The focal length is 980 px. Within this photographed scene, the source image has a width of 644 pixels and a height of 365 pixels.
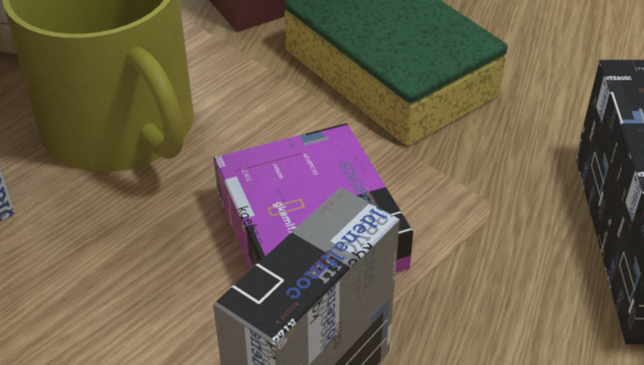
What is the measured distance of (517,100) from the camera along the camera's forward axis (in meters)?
0.558

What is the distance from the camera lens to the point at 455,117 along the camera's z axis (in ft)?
1.777

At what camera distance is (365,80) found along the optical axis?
0.531m

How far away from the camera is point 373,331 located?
405 millimetres

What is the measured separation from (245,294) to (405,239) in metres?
0.124

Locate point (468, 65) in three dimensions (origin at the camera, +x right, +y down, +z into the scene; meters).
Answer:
(0.078, -0.063, 0.522)

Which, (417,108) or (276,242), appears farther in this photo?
(417,108)

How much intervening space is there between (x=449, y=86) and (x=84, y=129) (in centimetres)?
19.2

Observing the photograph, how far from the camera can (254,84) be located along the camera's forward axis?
0.568 m

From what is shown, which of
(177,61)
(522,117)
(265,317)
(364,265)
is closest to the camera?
(265,317)

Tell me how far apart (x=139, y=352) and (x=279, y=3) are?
0.854 feet

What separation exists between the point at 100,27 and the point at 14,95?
65 millimetres

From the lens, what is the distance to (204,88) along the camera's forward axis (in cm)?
56.5

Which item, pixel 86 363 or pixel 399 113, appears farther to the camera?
pixel 399 113

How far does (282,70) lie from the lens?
0.578m

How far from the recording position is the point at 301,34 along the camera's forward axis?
0.566m

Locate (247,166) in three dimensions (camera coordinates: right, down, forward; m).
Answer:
(-0.037, -0.008, 0.478)
